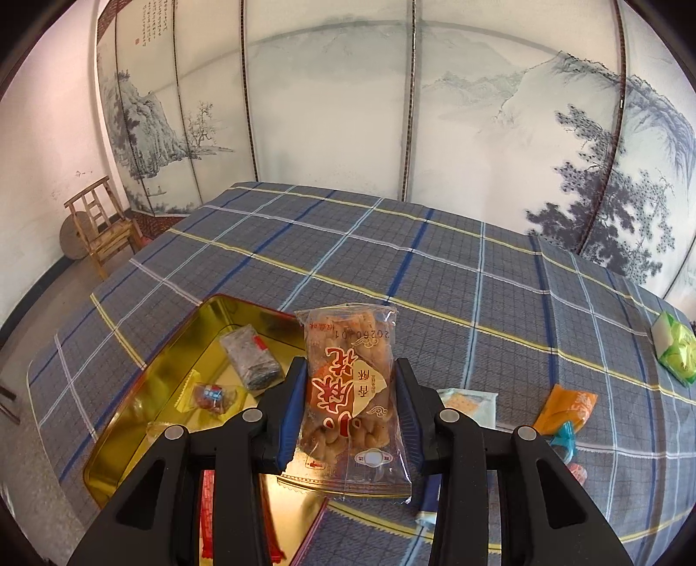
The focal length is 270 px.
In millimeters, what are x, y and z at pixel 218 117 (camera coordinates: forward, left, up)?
(720, 471, 638)

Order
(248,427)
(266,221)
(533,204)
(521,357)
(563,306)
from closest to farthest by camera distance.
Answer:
(248,427) → (521,357) → (563,306) → (266,221) → (533,204)

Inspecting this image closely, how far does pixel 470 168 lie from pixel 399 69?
11.41 inches

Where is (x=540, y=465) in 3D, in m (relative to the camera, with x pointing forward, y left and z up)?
(0.049, -0.053, -0.047)

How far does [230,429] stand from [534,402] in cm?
26.5

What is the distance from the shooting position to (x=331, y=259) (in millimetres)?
366

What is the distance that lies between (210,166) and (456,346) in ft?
3.657

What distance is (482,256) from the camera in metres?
0.377

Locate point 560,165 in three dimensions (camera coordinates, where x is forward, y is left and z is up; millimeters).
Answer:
(409, -474, 291)

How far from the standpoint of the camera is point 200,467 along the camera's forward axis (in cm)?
6.0

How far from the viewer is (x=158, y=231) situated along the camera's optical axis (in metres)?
1.409

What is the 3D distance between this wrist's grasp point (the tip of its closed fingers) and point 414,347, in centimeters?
14.6

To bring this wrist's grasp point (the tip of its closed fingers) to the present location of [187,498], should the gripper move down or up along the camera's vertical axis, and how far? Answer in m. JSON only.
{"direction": "down", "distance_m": 0.016}

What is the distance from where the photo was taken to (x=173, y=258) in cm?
38.1

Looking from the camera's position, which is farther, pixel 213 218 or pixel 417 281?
pixel 213 218

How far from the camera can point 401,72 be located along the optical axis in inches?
17.38

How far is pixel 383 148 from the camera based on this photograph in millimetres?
593

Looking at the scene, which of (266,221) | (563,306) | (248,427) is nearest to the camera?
(248,427)

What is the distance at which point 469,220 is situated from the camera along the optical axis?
1.521 ft

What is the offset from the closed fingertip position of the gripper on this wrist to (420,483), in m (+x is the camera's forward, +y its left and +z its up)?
(0.034, -0.053, -0.107)

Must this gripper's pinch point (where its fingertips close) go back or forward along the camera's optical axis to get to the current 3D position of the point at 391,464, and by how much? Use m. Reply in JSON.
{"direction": "back", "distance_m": 0.034}

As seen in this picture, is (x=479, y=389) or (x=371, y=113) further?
(x=371, y=113)

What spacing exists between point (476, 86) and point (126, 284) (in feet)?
2.560

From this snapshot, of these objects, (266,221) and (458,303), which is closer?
(458,303)

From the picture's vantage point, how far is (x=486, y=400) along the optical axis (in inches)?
7.75

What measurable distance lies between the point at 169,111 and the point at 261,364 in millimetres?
1299

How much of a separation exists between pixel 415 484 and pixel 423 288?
224 mm
